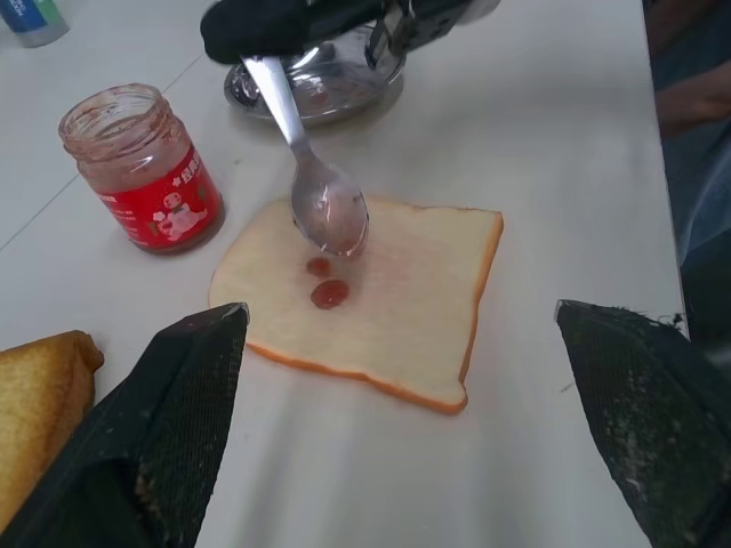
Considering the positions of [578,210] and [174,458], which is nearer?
[174,458]

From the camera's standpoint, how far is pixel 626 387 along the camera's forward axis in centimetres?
7.5

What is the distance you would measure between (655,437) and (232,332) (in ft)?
0.25

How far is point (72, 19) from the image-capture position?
585 mm

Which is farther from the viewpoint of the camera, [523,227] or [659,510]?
[523,227]

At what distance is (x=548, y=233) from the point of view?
0.23 metres

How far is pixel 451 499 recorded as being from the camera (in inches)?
6.29

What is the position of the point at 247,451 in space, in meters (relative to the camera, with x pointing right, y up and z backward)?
(-0.048, -0.070, -0.181)

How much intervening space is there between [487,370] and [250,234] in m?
0.14

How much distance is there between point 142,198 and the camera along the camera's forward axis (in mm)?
230

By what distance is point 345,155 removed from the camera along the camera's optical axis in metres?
0.30

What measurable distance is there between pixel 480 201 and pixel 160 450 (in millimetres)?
225

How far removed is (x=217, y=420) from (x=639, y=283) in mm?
199

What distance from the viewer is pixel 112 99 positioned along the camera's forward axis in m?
0.23

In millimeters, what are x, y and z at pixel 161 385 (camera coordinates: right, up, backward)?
(-29, -15, -64)

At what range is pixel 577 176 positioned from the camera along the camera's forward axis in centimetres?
25.7

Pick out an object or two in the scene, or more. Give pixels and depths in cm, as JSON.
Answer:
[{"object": "spoon", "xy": [321, 199], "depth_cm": 19.0}]

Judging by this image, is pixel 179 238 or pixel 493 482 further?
pixel 179 238
